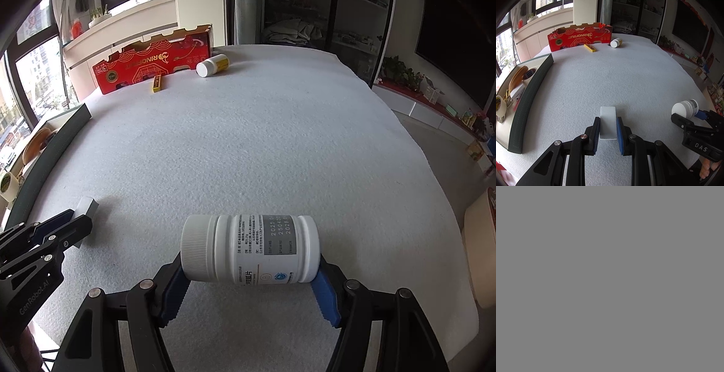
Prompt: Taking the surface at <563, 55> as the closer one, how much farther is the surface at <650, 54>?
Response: 5.5 cm behind.

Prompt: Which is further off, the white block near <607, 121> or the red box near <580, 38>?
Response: I'd go with the red box.

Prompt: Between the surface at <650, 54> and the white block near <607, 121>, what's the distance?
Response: Straight line: 36.2 cm.

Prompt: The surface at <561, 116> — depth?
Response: Its depth is about 13.3 cm.

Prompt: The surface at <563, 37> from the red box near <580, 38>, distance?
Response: 7.4 cm or so.

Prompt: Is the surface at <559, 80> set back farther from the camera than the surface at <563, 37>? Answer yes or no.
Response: no

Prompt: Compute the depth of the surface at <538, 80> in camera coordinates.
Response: It's about 16.1 cm away.

